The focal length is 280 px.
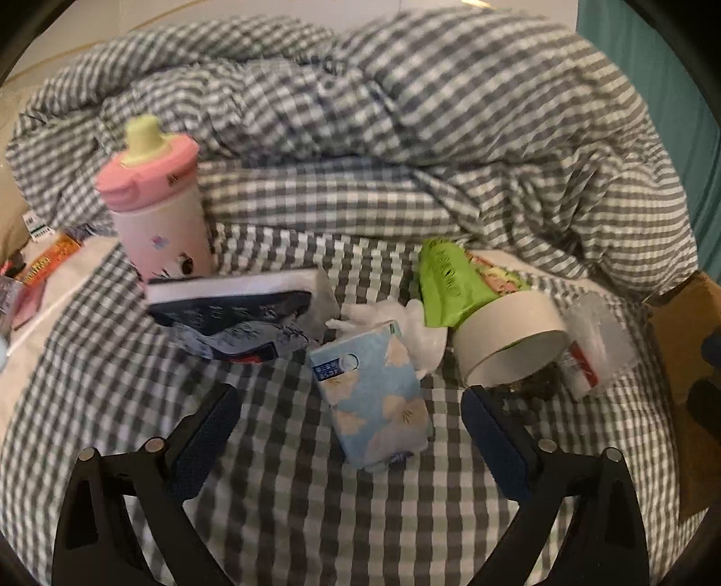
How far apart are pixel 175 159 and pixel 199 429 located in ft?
0.553

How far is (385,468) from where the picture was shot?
0.146 meters

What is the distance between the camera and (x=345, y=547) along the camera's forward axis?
0.358 ft

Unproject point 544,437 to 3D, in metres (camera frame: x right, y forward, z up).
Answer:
(0.148, 0.157, -0.098)

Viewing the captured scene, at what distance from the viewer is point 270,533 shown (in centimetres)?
10.9

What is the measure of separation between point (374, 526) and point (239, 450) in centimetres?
9.0

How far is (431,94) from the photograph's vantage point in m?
0.168

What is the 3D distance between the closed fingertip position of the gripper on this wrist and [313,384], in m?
0.057

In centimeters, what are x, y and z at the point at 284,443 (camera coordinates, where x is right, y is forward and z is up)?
(-3.9, 14.8, -8.0)

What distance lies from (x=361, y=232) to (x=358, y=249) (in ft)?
0.062

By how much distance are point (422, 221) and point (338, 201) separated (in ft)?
0.291

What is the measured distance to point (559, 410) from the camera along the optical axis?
172mm

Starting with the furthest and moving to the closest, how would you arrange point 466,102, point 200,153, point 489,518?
1. point 200,153
2. point 466,102
3. point 489,518

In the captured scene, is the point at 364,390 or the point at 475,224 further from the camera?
the point at 475,224

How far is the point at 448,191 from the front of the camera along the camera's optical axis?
0.838 ft

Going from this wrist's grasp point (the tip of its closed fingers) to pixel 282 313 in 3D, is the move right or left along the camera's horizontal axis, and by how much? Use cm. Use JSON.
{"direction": "left", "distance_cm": 3.9}

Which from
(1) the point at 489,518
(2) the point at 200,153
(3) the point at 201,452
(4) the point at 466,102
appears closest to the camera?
(3) the point at 201,452

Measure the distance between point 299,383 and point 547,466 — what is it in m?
0.153

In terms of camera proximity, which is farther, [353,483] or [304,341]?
[304,341]

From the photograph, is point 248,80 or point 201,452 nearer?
point 201,452

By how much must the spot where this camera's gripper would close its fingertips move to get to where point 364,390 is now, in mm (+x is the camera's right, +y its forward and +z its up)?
(8, 6, -7)

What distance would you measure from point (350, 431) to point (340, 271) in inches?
6.03

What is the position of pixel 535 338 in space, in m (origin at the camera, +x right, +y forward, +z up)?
(0.147, 0.185, -0.024)

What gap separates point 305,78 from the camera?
0.587 ft

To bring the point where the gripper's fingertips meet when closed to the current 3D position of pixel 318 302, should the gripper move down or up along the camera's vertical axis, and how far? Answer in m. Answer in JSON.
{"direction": "up", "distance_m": 0.038}

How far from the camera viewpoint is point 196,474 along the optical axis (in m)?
0.067

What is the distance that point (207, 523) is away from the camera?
10.0 cm
